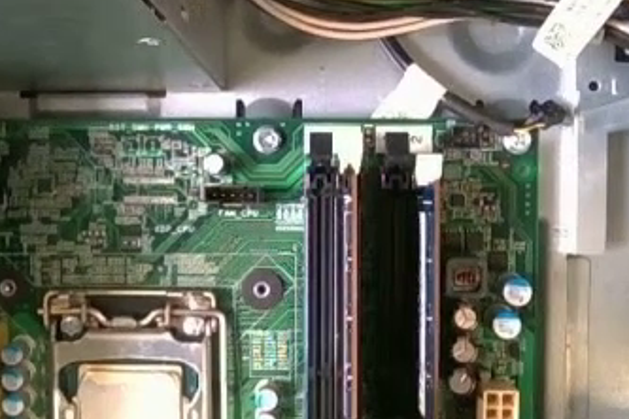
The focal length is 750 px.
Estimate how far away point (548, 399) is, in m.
0.230
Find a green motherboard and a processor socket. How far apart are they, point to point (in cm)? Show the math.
Green motherboard: pixel (31, 325), depth: about 21.9 cm
Processor socket: pixel (140, 353), depth: about 21.5 cm
Gap across the image: about 3.4 cm
Depth gap = 21.9 - 21.5 = 0.4 cm
Straight-line distance = sqrt(gap across the image^2 + depth gap^2) = sqrt(3.4^2 + 0.4^2) = 3.4 cm
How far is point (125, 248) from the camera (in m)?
0.219
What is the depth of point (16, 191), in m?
0.219
